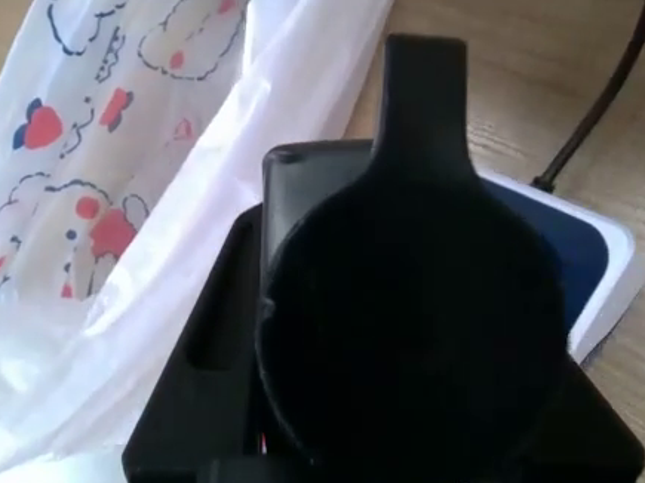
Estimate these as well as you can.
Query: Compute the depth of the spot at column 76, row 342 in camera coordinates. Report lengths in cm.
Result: 22.4 cm or so.
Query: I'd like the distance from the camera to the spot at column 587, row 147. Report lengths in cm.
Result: About 21.0 cm.
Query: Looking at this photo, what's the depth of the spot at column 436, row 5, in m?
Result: Depth: 0.257 m.
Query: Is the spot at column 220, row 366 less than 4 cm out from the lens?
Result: Nope.
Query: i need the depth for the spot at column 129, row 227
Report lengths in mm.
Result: The camera is 334 mm from the spot at column 129, row 227.
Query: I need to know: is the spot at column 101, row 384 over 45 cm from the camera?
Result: Nope.
